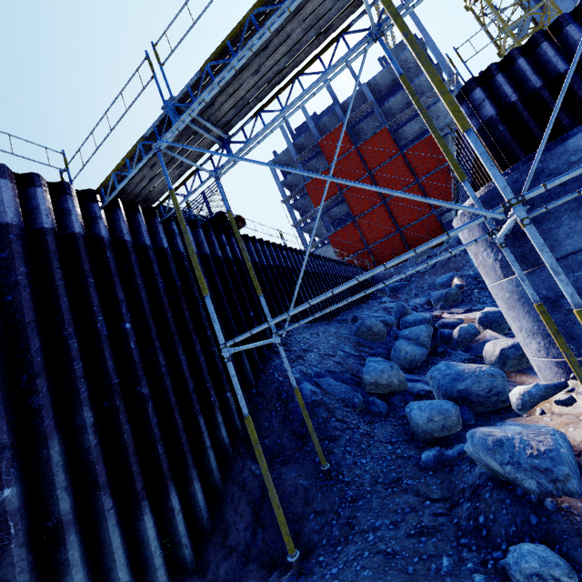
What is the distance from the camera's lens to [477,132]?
7.94 metres

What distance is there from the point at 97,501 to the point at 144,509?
74 centimetres

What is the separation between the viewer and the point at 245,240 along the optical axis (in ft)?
36.4

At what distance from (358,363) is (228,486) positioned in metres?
5.01

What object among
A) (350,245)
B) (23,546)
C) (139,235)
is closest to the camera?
(23,546)

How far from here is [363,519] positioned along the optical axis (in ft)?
13.9

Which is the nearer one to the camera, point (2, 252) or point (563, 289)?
point (563, 289)

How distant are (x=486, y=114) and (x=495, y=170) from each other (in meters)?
6.71

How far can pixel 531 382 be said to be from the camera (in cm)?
650

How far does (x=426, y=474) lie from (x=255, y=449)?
2.71m

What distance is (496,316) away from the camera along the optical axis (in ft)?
33.4

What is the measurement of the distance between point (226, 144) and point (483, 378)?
7182mm

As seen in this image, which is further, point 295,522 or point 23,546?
point 295,522

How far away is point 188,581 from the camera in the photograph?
462 cm

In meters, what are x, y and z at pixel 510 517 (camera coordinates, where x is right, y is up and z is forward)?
(2.24, -2.32, 2.97)

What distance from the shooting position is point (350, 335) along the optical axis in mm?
11562

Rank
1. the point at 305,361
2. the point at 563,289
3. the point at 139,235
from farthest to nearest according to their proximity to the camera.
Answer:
the point at 305,361 > the point at 139,235 > the point at 563,289

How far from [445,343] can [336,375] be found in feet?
16.0

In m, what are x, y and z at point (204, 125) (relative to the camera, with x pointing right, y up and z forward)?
(-1.81, 3.43, 6.05)

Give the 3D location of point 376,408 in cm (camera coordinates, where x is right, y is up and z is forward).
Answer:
(201, -276, 681)

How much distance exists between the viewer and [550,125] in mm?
3809

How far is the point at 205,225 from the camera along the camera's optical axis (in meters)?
9.41

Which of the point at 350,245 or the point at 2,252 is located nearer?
the point at 2,252
